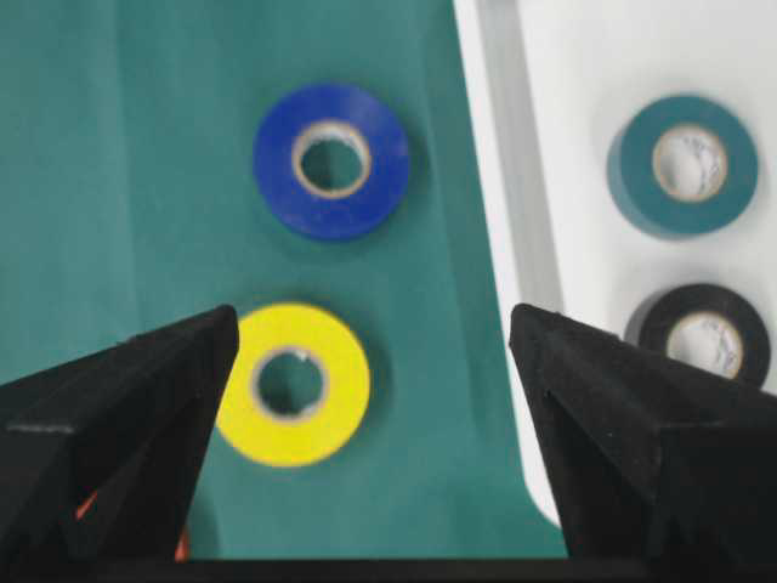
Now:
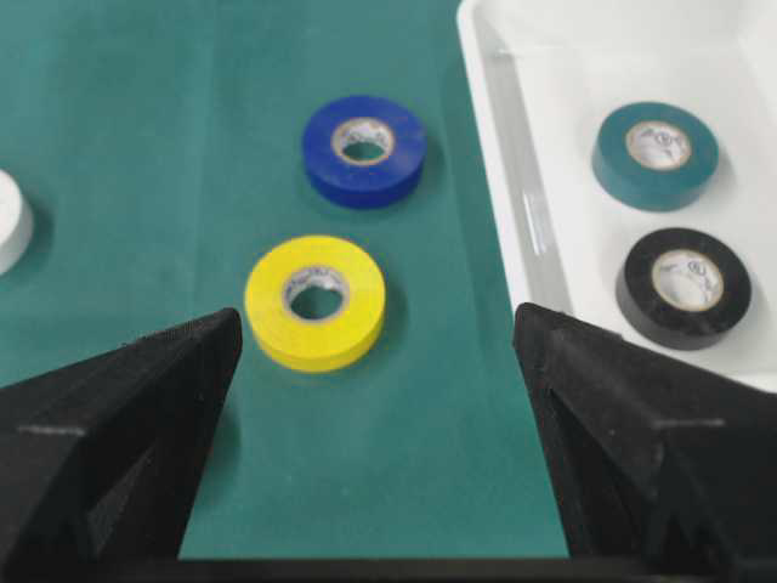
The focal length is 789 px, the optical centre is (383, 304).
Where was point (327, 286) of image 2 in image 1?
[299, 353]
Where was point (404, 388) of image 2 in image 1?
[392, 476]
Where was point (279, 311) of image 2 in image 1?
[251, 408]
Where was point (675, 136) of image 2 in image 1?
[711, 149]
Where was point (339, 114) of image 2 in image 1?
[299, 116]
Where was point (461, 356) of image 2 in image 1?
[453, 434]
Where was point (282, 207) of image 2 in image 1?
[236, 243]
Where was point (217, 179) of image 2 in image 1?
[150, 204]
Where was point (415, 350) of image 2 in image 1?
[403, 429]
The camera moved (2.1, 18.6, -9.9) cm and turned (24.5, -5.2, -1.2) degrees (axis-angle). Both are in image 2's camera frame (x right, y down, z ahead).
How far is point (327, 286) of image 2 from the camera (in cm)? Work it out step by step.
Same point in image 1: (299, 353)
Lens distortion: small
Without the rotation = (299, 353) rotated by (-24.5, 5.2, 1.2) degrees = (361, 722)
Parallax in y = 722 − 286 = 436 px
Pixels from centre = 722 − 304 = 418 px
Depth = (focal length × move down − pixels from centre × move ahead) / parallax = (789 × 18.6 − 418 × (-9.9)) / 436 = (14675.4 − (-4138.2)) / 436 = 18813.6 / 436 = 43.2 cm
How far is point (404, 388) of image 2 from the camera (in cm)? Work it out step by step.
Same point in image 1: (392, 476)
Lens distortion: small
Without the rotation = (392, 476) rotated by (-24.5, 5.2, 1.2) degrees = (467, 898)
Parallax in y = 898 − 388 = 510 px
Pixels from centre = 898 − 304 = 594 px
Depth = (focal length × move down − pixels from centre × move ahead) / parallax = (789 × 18.6 − 594 × (-9.9)) / 510 = (14675.4 − (-5880.6)) / 510 = 20556 / 510 = 40.3 cm
